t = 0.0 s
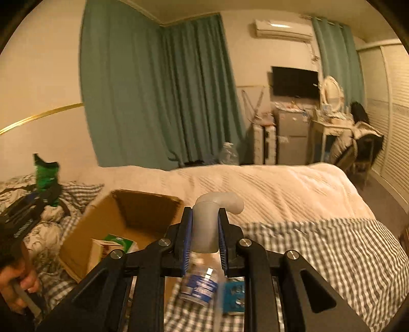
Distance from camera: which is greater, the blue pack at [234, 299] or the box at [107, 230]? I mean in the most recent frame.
The box

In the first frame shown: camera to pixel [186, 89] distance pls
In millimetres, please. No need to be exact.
2152 millimeters

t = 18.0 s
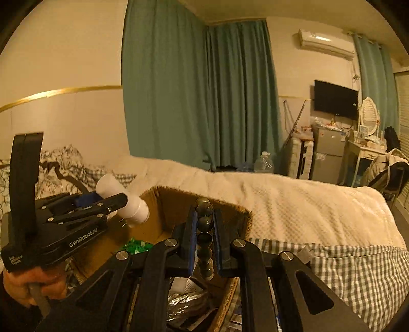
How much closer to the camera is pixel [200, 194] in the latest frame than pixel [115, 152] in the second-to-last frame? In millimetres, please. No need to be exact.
636 millimeters

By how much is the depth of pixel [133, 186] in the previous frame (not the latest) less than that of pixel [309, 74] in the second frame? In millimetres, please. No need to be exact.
842 millimeters

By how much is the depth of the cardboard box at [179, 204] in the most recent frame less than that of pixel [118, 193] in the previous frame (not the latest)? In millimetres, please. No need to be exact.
52 millimeters

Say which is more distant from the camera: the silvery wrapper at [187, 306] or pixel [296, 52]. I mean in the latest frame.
Pixel [296, 52]

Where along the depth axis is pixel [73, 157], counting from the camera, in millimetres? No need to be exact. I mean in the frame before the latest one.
717 millimeters

